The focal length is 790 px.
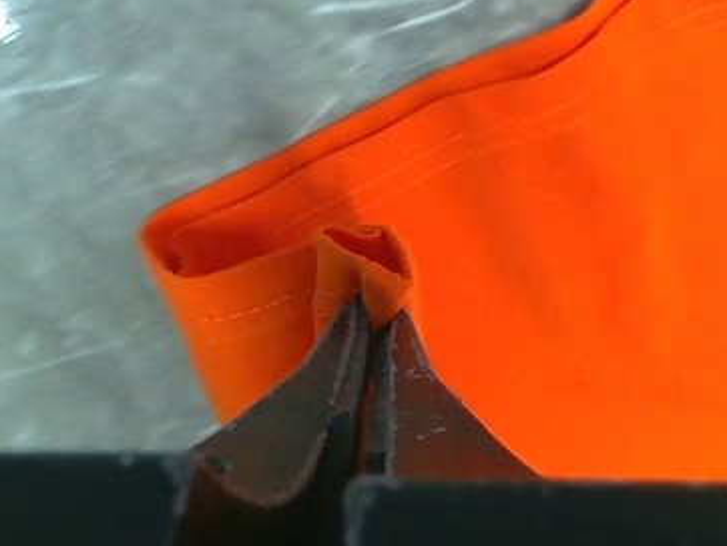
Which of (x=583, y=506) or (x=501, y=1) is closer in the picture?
(x=583, y=506)

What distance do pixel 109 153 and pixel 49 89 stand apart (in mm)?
18

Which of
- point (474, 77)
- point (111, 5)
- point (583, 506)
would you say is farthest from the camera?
point (474, 77)

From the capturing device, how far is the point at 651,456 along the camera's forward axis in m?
0.243

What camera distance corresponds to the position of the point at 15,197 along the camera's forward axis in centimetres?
17.2

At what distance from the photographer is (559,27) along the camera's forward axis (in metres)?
0.178

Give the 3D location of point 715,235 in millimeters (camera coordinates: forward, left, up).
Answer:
(212, -98, 10)

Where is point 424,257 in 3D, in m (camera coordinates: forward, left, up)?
(0.195, -0.015, 0.004)

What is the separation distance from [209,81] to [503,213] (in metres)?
0.077

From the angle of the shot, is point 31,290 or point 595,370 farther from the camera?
point 595,370

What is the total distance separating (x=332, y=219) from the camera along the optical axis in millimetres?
186

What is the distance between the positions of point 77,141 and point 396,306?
80 mm

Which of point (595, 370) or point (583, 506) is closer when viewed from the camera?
point (583, 506)

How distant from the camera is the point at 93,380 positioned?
19.6 centimetres

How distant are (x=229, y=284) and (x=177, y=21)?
0.056 m

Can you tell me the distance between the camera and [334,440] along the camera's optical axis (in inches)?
3.37

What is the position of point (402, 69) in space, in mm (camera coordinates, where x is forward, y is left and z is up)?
(177, -9, 46)

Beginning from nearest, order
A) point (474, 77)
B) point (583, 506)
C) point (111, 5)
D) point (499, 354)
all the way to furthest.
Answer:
1. point (583, 506)
2. point (111, 5)
3. point (474, 77)
4. point (499, 354)

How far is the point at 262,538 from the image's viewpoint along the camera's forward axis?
0.154 ft

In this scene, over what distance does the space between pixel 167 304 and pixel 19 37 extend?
0.221 feet

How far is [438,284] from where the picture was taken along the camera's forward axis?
199 mm

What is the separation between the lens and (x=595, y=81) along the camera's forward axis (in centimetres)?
18.3

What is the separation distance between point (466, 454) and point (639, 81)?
5.34 inches
